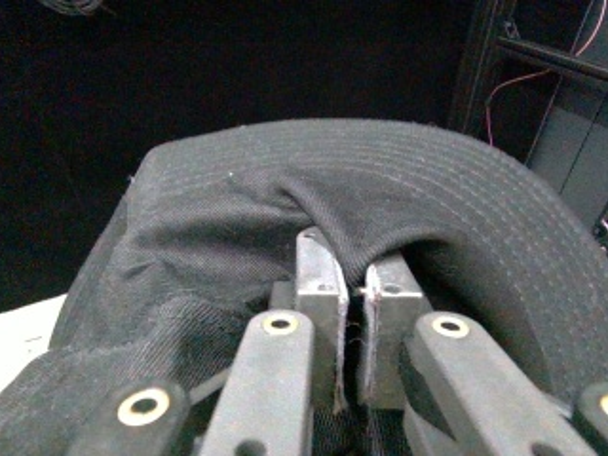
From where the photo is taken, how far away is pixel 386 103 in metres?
1.19

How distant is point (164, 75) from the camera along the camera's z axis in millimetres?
879

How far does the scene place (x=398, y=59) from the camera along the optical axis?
1119 mm

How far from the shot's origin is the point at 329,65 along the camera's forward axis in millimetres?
1038

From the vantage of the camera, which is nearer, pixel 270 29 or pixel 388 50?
pixel 270 29

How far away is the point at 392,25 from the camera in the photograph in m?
1.05

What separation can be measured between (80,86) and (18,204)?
0.31 m

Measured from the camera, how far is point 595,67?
3.131 ft

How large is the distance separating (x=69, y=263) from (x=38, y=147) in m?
0.33

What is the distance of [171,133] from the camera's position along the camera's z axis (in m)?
0.96

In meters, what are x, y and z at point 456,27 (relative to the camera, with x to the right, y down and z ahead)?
(0.423, -0.555, 1.142)

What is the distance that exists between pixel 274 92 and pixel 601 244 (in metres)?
1.16

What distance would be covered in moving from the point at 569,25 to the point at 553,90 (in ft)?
0.52

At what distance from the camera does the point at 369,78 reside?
3.652ft

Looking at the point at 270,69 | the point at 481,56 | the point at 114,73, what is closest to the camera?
the point at 114,73

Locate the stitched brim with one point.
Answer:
(428, 208)

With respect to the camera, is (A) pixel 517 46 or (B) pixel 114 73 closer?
(B) pixel 114 73

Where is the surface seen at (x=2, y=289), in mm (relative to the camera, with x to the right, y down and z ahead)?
(-748, 154, 1010)
